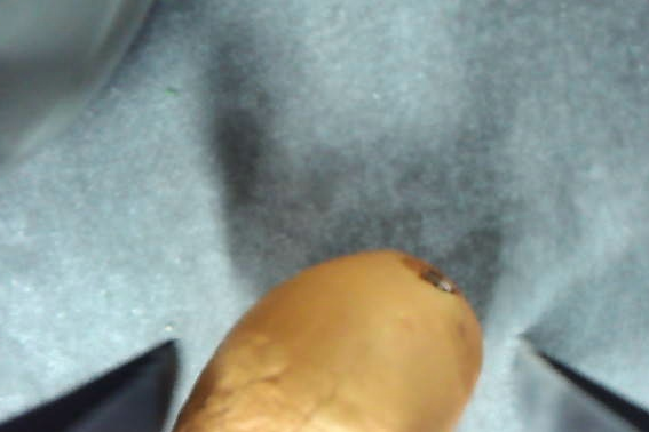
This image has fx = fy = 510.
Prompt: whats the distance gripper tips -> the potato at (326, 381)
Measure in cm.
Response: The fingertips are 2.2 centimetres from the potato at (326, 381).

